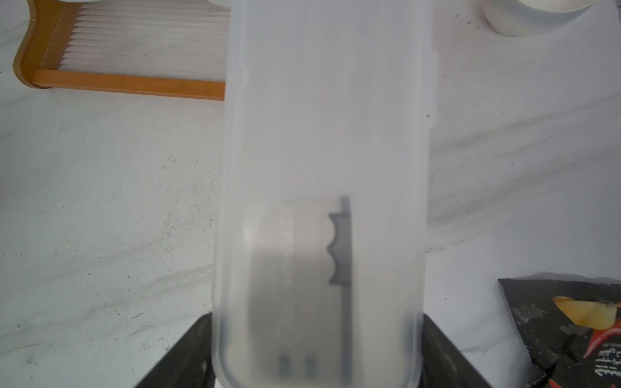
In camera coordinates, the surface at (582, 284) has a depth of 10 inches.
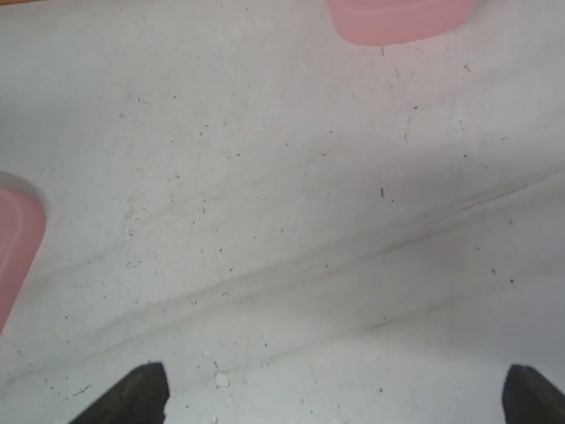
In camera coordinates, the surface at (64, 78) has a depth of 11 inches.
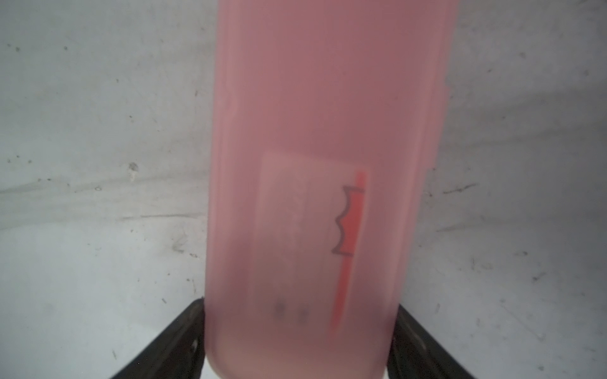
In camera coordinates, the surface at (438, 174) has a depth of 3 inches.
